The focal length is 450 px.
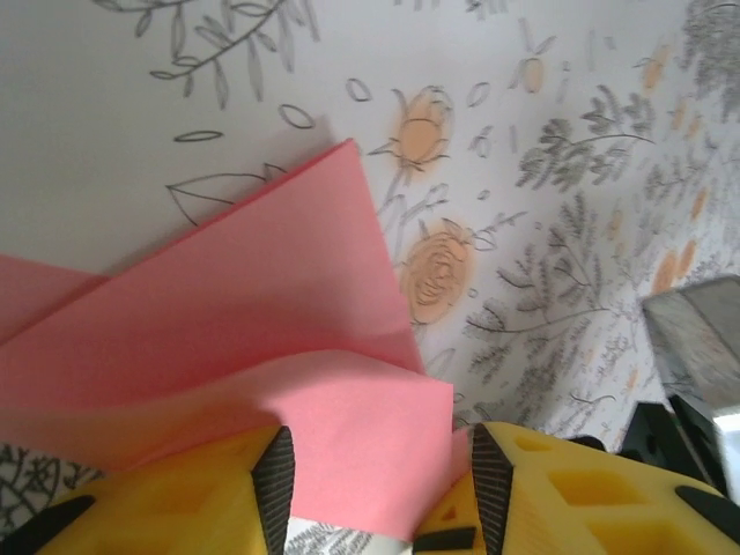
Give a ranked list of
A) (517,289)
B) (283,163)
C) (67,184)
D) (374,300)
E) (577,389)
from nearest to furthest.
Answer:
(67,184)
(283,163)
(374,300)
(517,289)
(577,389)

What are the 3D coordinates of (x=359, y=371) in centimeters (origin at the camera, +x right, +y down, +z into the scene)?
(-0.3, 2.2, 10.5)

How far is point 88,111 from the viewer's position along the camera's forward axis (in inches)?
2.45

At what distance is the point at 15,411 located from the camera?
0.214ft

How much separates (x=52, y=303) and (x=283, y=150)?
4.5 cm

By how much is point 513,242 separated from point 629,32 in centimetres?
9.1

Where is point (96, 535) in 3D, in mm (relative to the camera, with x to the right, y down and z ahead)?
(-34, 32, 55)

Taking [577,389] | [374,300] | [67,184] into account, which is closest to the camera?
[67,184]

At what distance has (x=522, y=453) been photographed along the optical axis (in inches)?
2.91

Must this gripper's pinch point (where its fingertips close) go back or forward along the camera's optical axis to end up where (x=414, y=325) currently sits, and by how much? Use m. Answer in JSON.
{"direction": "forward", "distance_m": 0.030}

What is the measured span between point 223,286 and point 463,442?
0.111 metres

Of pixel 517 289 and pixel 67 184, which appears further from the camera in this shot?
pixel 517 289

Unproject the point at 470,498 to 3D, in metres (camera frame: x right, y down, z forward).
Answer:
(0.033, 0.075, 0.153)

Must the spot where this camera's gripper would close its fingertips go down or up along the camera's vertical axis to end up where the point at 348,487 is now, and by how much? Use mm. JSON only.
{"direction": "down", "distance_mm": 20}

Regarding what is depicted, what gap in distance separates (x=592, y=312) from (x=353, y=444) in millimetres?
148

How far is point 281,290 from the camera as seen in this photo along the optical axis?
89 mm

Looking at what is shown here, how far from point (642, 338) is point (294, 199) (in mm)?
270

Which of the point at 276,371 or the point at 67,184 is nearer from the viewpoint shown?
the point at 67,184

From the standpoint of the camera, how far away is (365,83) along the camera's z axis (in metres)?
0.092

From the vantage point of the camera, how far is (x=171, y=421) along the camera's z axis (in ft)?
0.260

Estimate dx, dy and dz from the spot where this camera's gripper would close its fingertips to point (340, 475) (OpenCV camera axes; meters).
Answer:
(-0.010, 0.015, 0.019)

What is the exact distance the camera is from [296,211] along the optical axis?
87mm

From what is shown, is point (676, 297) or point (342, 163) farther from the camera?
point (676, 297)

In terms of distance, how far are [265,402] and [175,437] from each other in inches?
0.68

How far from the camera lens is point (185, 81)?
7.0 cm

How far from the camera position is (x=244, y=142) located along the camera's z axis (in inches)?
3.09

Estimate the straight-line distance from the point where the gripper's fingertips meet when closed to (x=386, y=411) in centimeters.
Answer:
2.2
